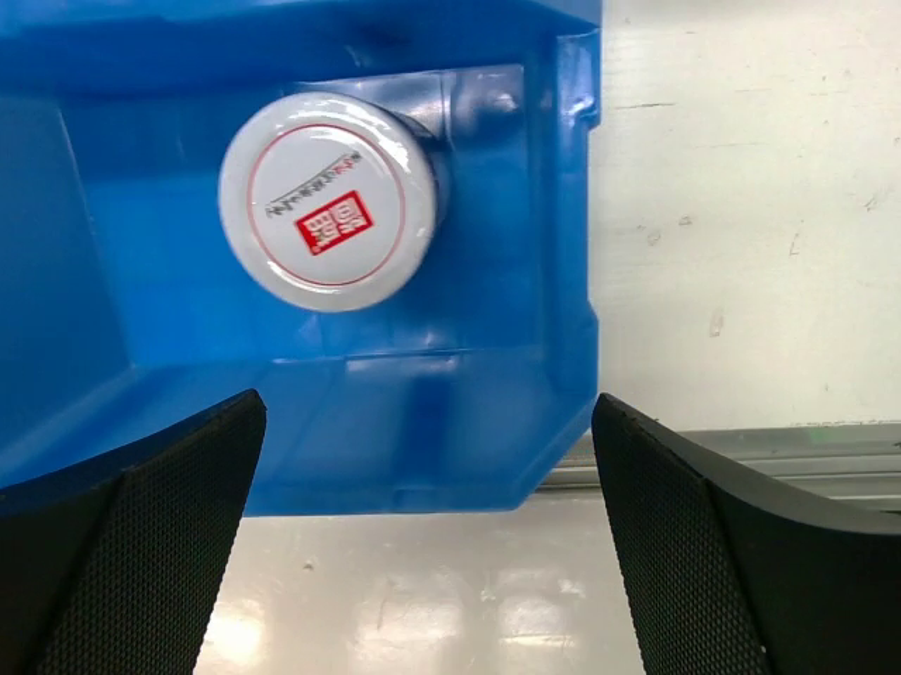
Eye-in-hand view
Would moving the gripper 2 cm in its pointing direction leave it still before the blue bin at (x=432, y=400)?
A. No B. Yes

B

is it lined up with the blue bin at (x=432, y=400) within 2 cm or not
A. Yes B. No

B

